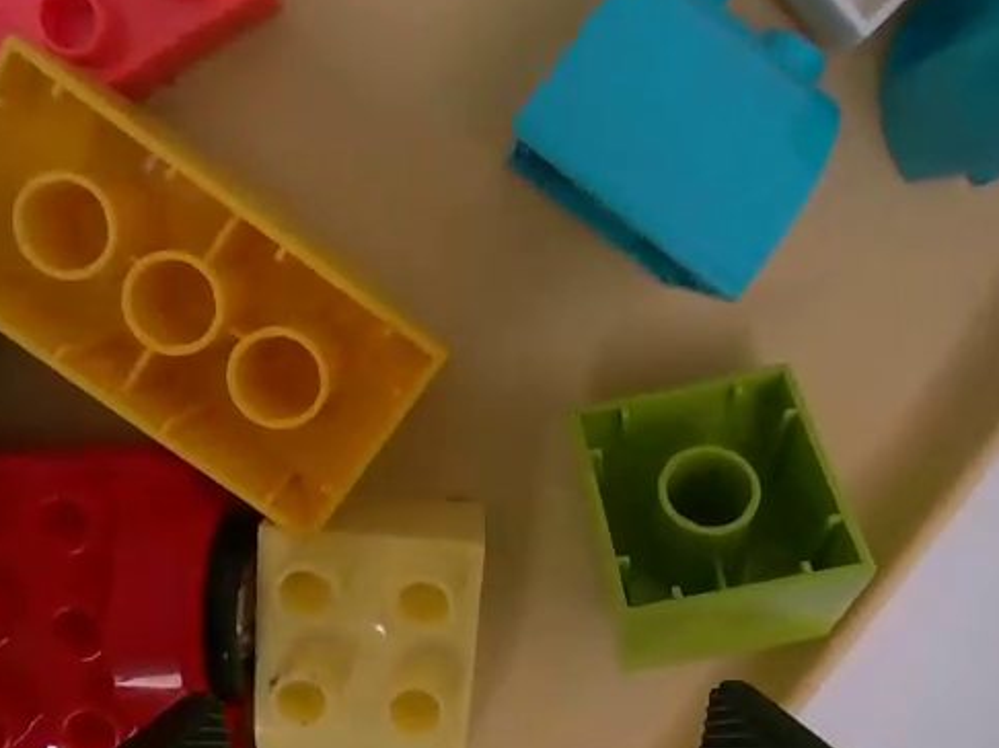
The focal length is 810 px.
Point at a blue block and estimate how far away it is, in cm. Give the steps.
Location: (683, 126)
Edges: (577, 39), (803, 207)
Apparent size = √((803 − 577)² + (207 − 39)²) = 282 px
Real size ≈ 3.3 cm
Distance = focal length × real size / apparent size = 810 × 3.3 / 282 = 9.5 cm
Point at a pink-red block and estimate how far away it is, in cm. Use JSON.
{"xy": [38, 25], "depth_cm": 10.3}
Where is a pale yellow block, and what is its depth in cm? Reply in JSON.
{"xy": [368, 650], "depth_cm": 11.7}
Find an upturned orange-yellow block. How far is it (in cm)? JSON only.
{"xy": [181, 280], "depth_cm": 10.5}
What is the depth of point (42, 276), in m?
0.107
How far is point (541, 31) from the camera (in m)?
0.116
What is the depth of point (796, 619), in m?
0.112
